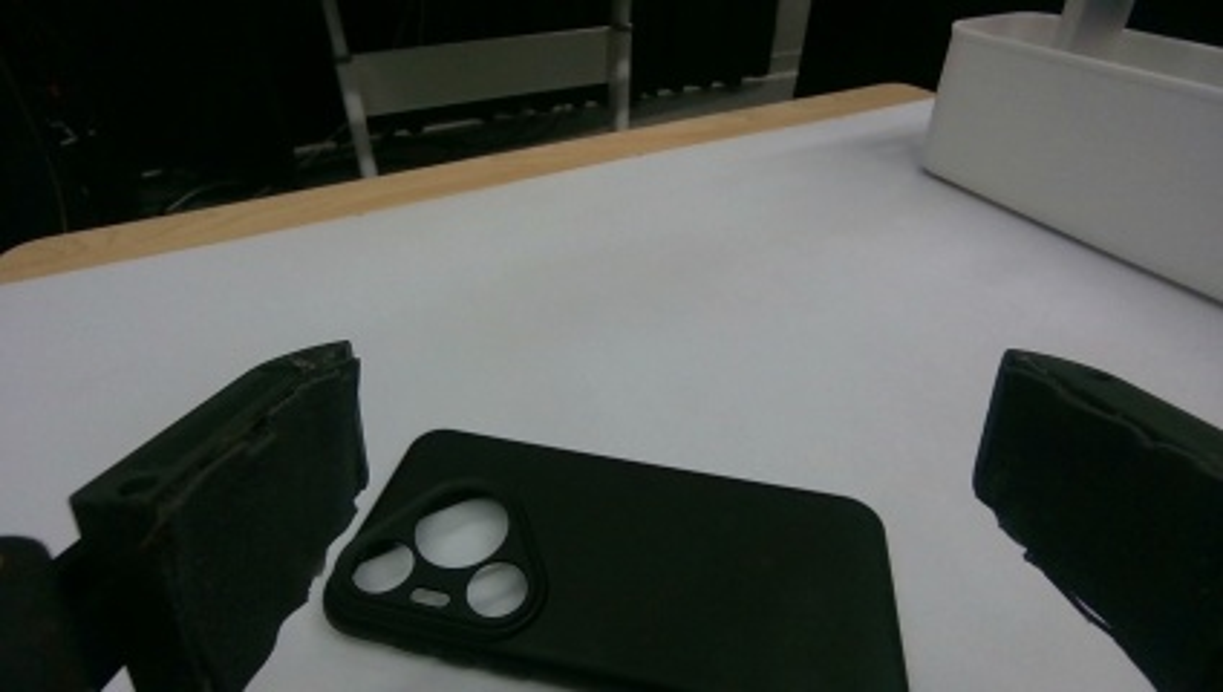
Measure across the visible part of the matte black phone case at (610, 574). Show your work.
True size ~ 16.0 cm
Edges: (362, 532), (894, 622)
Size in the image = sqrt((894 - 362)**2 + (622 - 532)**2) = 540 px
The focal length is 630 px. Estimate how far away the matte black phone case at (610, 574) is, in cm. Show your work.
Depth = focal length * true size / size in the image = 630 * 16.0 / 540 = 18.7 cm
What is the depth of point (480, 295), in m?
0.316
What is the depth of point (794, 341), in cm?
29.2
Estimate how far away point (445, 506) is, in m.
0.207
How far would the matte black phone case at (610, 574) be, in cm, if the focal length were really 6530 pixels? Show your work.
Depth = focal length * true size / size in the image = 6530 * 16.0 / 540 = 193.5 cm
